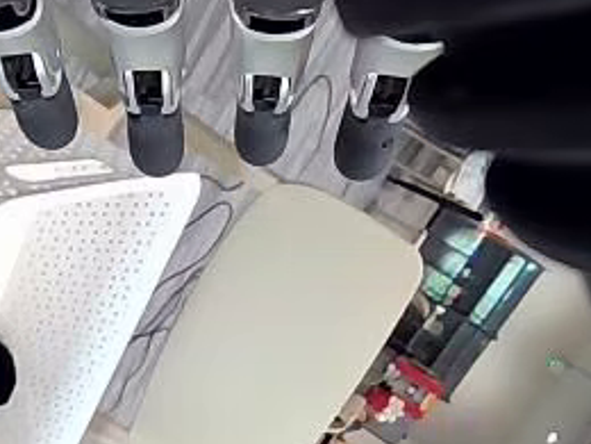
Depth-wise, of the surface at (28, 262) and the surface at (503, 10), the nearer is the surface at (503, 10).
The camera is separated from the surface at (371, 80) by 13.8cm.
The surface at (28, 395) appears at a camera distance of 68.4cm.
A straight line from the surface at (80, 404) to the surface at (367, 89) would be 62.4cm long.
